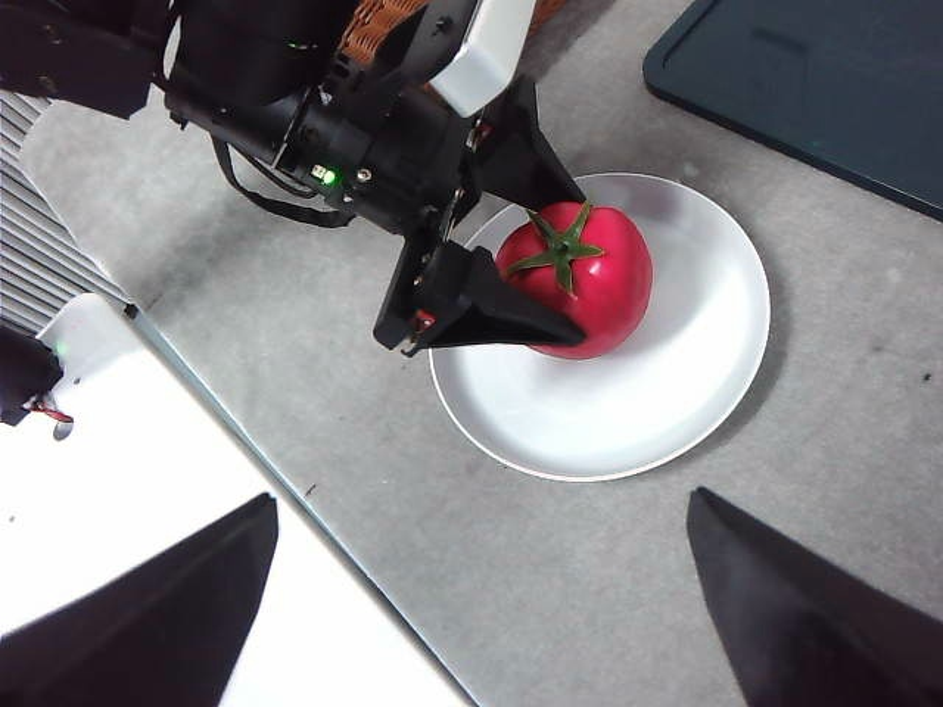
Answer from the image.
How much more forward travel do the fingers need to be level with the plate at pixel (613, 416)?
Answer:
21.0 centimetres
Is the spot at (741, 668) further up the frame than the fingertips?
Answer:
no
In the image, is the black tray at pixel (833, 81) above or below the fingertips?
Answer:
above
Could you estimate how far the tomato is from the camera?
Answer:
30.6 centimetres
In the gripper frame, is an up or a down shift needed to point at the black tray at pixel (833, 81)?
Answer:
up
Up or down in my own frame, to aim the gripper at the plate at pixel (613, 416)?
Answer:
down
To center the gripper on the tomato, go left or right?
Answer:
right
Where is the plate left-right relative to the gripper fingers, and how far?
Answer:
right: 6.8 centimetres
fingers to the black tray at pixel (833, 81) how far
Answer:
37.6 centimetres
